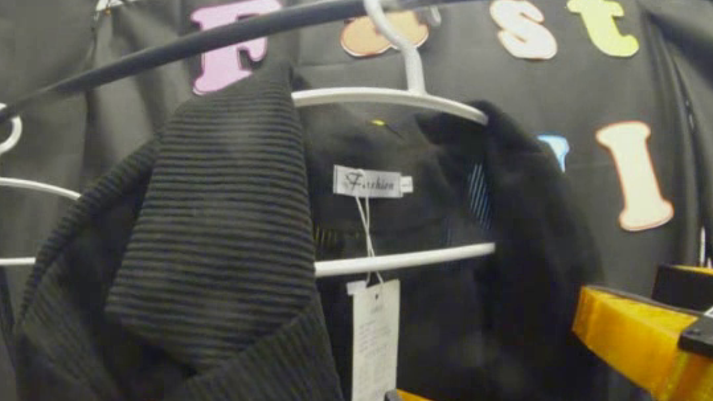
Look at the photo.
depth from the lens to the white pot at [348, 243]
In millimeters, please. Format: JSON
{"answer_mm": null}

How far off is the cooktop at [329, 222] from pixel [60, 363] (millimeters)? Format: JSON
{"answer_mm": null}

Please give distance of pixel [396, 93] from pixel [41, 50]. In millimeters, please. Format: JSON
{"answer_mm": 1230}

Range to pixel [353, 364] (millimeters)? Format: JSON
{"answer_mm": 200}

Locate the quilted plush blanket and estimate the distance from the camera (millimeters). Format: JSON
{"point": null, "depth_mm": null}

